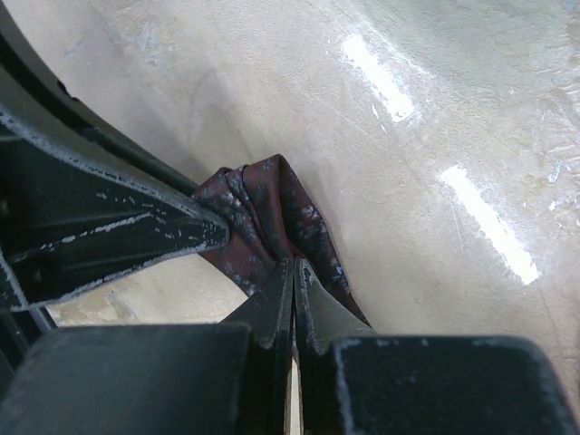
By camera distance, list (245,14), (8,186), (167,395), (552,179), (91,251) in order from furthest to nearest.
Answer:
1. (245,14)
2. (552,179)
3. (91,251)
4. (8,186)
5. (167,395)

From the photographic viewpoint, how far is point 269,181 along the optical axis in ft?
0.48

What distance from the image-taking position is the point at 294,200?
0.526ft

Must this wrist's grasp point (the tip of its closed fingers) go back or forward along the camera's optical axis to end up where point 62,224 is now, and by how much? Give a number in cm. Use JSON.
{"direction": "back", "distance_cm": 2.8}

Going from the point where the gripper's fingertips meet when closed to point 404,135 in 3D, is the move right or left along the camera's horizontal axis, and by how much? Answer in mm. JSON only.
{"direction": "right", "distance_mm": 52}

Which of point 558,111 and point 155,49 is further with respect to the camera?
point 155,49

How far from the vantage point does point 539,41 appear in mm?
150

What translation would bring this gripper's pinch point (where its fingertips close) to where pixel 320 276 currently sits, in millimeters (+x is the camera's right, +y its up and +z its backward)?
(13, -9, -26)

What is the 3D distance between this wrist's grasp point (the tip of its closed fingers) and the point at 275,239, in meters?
0.01

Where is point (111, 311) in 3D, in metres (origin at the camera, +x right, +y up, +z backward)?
(-0.121, -0.057, -0.230)

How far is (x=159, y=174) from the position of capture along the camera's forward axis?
150 mm

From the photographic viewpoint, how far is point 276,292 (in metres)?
0.10

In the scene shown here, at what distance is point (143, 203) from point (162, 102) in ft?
0.33

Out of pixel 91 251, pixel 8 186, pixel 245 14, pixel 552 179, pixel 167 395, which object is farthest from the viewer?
pixel 245 14

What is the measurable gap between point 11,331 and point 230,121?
22.3 centimetres

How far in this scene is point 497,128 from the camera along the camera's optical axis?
158 mm

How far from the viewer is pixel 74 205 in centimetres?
11.9

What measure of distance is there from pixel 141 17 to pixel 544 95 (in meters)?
0.21

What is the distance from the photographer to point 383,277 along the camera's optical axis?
17.8 cm

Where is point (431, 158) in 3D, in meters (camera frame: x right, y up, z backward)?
(0.063, 0.030, -0.167)

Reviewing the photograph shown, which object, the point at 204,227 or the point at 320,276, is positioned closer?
the point at 204,227

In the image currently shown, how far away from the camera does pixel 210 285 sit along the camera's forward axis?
0.679 ft

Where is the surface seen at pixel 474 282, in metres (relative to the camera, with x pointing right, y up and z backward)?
(0.083, -0.028, -0.167)

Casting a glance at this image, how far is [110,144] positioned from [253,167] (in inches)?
2.21

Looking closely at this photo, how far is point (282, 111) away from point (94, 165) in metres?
0.10

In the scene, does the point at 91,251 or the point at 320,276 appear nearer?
the point at 91,251

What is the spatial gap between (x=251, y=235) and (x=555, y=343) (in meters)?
0.14
